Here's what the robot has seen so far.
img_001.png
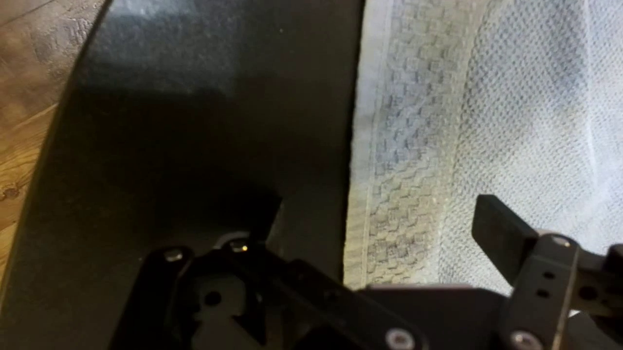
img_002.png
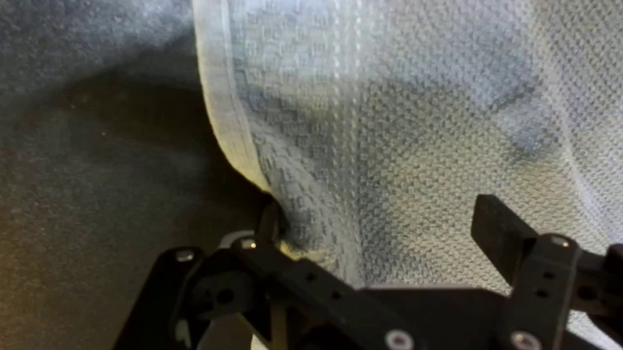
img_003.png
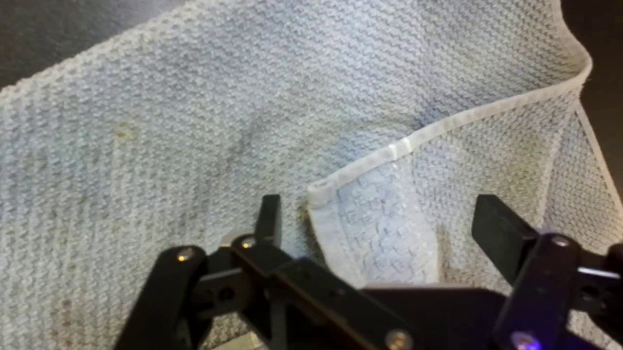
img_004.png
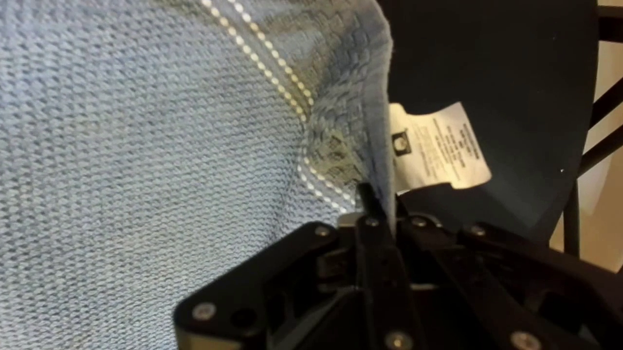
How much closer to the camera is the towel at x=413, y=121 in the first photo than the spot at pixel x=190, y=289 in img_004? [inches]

2.4in

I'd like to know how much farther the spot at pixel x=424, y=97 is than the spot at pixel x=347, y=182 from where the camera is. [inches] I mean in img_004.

roughly 2.3in

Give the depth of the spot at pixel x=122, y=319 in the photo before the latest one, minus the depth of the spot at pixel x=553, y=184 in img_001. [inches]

-4.1in

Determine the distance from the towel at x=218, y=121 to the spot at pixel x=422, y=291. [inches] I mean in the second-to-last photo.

roughly 4.5in

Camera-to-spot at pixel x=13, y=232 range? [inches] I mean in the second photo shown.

roughly 5.5in

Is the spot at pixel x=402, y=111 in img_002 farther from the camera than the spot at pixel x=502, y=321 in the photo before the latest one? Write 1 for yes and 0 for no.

1

